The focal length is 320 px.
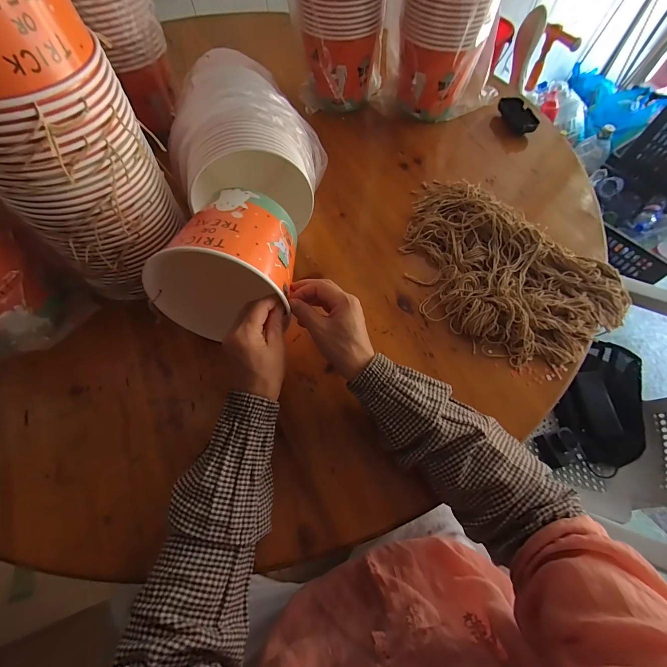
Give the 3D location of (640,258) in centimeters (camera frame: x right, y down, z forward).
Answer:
(113.9, -27.8, 117.0)

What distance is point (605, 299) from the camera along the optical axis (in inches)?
18.03

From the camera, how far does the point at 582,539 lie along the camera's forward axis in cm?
25.2

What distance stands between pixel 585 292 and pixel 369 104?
0.584m

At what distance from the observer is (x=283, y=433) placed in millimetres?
374

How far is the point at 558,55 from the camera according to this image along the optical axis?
178.4 centimetres

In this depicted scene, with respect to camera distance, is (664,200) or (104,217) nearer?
(104,217)

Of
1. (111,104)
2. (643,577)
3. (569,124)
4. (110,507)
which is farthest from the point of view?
(569,124)

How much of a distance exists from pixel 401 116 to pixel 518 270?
0.450 meters

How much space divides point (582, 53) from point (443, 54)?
2.040 metres

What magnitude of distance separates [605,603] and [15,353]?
0.631m

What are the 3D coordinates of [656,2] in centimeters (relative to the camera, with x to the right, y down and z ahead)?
(167.0, -170.9, 162.8)

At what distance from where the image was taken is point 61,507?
33.7 cm

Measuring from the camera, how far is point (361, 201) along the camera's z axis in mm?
570

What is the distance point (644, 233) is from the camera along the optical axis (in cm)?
116.6

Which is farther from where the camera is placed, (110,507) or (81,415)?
(81,415)

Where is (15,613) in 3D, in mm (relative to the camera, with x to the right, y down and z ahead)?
(-638, 562, 632)

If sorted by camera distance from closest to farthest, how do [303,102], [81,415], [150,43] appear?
[81,415], [150,43], [303,102]

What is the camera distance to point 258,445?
1.019 ft

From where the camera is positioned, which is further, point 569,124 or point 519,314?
point 569,124

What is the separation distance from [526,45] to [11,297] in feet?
5.343

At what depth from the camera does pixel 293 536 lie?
0.328m

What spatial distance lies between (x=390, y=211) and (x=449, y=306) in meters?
0.214
